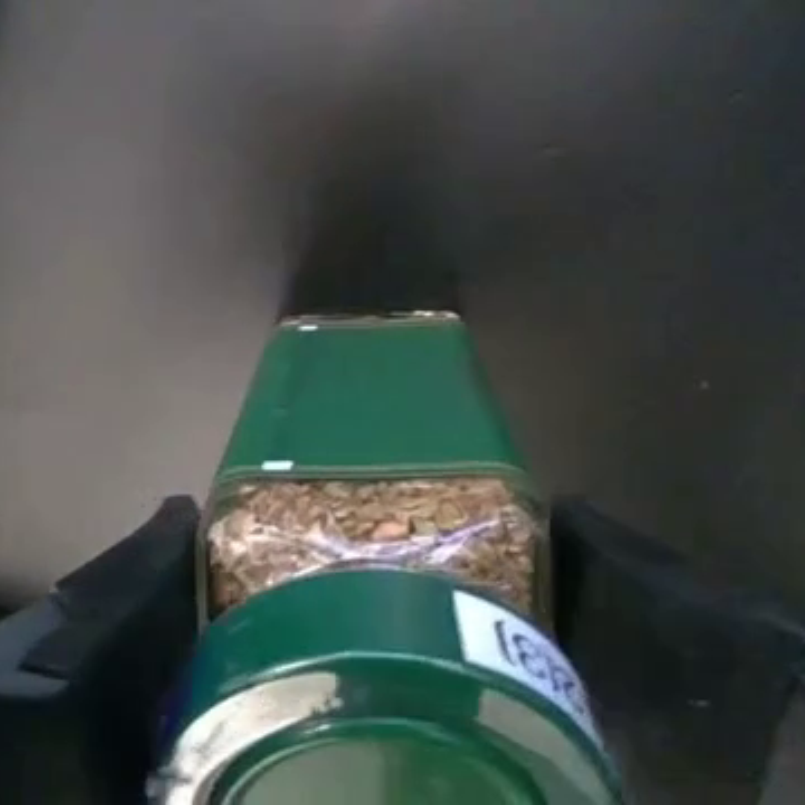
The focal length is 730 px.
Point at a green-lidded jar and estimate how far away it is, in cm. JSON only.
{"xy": [381, 692], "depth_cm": 6.6}
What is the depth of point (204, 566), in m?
0.091
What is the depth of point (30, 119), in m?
0.144
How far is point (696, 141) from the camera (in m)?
0.138
